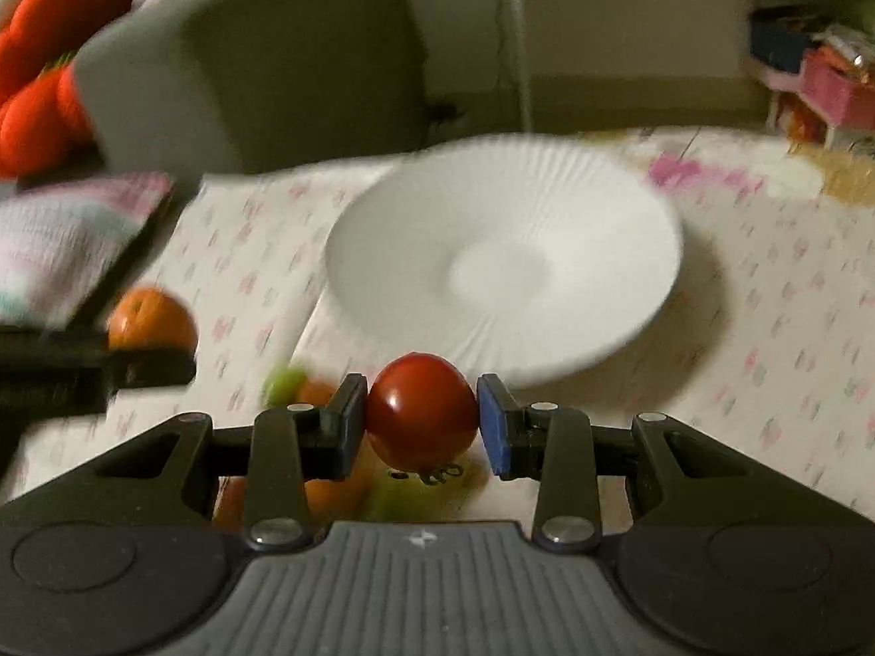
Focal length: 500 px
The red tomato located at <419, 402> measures 3cm across.
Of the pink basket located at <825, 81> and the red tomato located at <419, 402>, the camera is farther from the pink basket.
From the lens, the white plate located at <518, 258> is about 32cm away.
